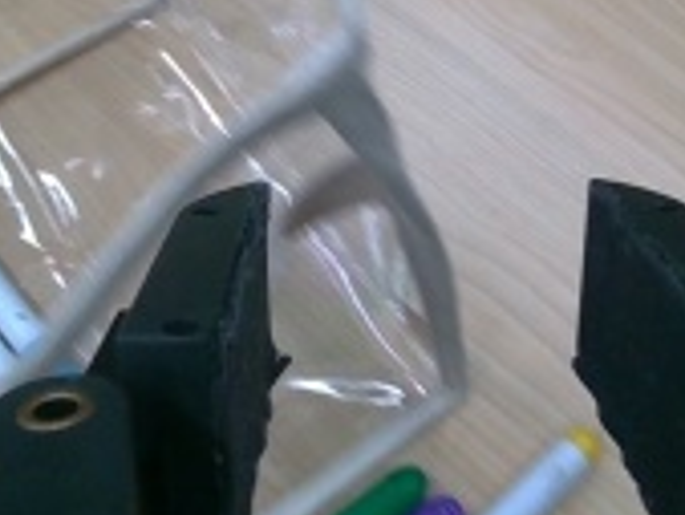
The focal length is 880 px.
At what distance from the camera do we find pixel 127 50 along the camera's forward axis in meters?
0.421

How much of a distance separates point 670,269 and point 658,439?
0.051 ft

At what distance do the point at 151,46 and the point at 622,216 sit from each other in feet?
1.199

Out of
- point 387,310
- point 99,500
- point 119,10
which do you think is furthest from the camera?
point 119,10

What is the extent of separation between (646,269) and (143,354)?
0.152ft

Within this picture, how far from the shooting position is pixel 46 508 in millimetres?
59

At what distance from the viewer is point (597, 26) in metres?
0.411

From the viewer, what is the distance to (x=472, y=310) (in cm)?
36.1

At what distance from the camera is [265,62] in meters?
0.413

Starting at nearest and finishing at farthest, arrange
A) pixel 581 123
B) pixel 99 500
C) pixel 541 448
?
1. pixel 99 500
2. pixel 541 448
3. pixel 581 123

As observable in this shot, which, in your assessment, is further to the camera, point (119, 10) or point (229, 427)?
point (119, 10)

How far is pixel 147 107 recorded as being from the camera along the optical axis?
40.7 cm

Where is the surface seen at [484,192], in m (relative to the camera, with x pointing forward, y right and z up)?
(0.381, 0.062, 0.029)

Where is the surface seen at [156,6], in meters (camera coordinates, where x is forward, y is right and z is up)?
(0.427, -0.092, 0.124)

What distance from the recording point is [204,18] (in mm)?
425

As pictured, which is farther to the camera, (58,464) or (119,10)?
(119,10)

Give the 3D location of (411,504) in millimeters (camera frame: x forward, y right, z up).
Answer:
(321, 25, -88)

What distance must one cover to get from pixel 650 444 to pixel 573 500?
0.264 meters

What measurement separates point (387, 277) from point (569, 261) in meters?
0.076

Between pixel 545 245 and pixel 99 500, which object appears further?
pixel 545 245

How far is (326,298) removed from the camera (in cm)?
36.7

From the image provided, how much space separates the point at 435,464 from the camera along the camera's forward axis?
33.8cm
